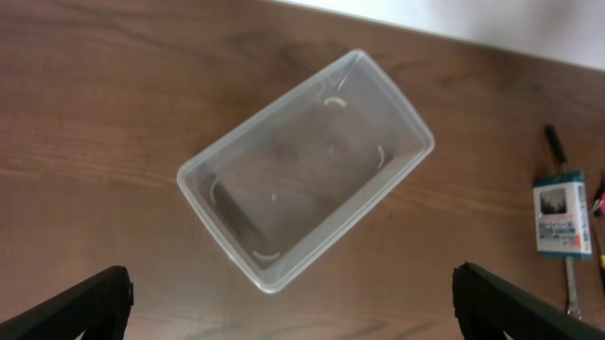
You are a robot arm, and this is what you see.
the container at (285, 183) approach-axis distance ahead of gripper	35 centimetres
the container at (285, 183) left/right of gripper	Left
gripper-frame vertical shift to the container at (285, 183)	Down 16 centimetres
